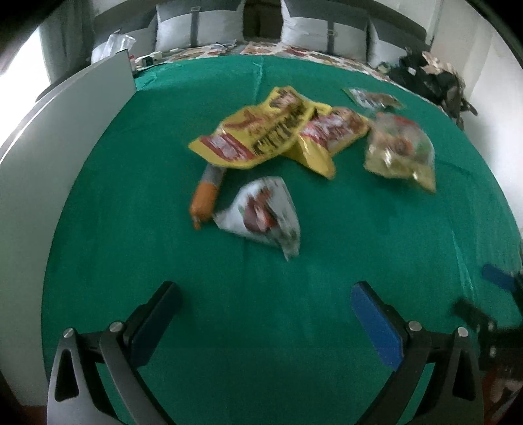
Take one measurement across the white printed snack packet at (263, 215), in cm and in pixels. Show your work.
Real size ≈ 4.0 cm
Opposite edges: (253, 239), (281, 178)
Size in pixels = √((281 − 253)² + (239 − 178)²) = 67 px
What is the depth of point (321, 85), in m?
0.292
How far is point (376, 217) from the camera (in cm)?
15.1
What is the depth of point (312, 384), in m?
0.088
